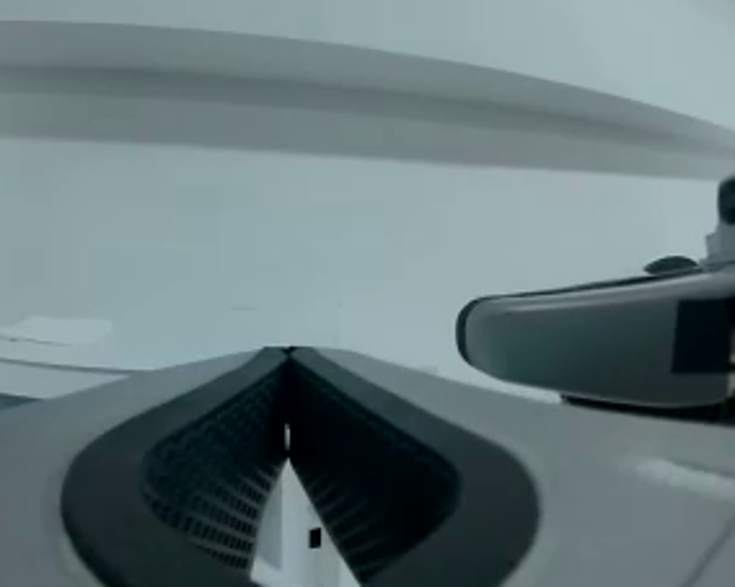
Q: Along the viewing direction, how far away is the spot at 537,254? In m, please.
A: 0.924 m or so.
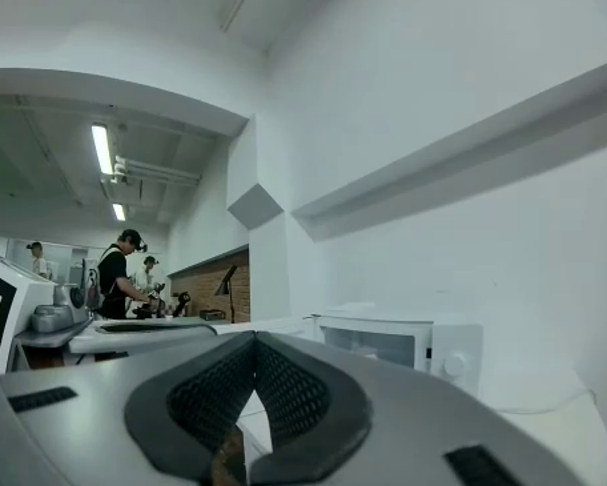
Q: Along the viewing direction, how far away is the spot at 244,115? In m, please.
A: 1.096 m or so.
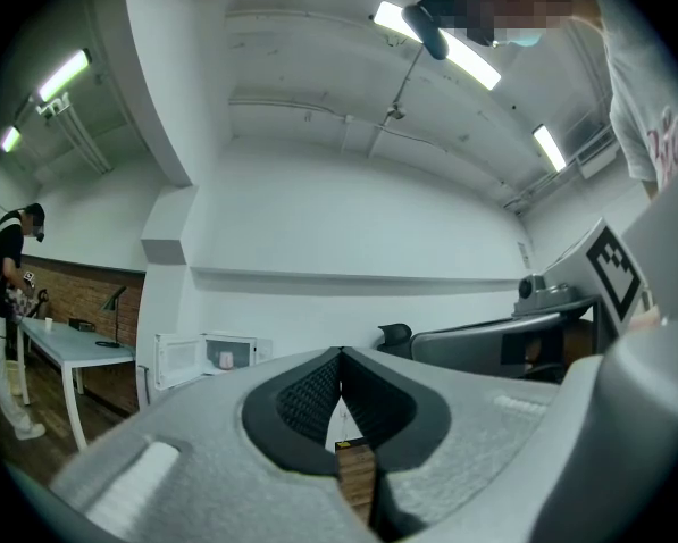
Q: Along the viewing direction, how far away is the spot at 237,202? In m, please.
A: 1.342 m or so.
